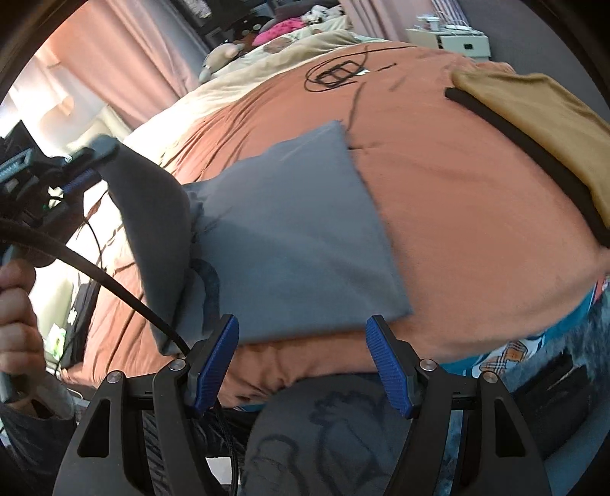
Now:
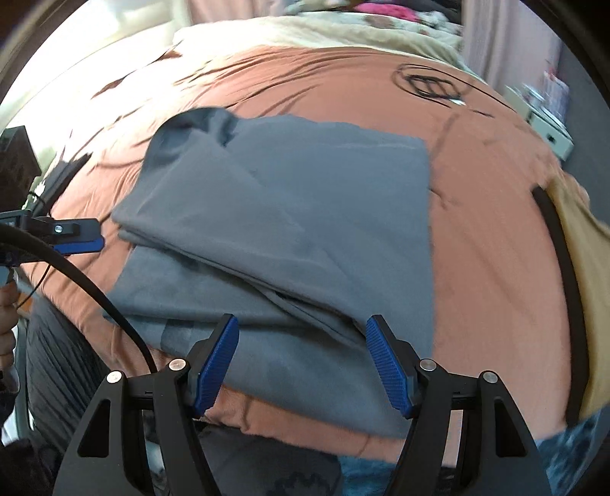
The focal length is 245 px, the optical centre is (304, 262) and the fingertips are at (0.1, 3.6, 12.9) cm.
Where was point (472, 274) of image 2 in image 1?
[409, 181]
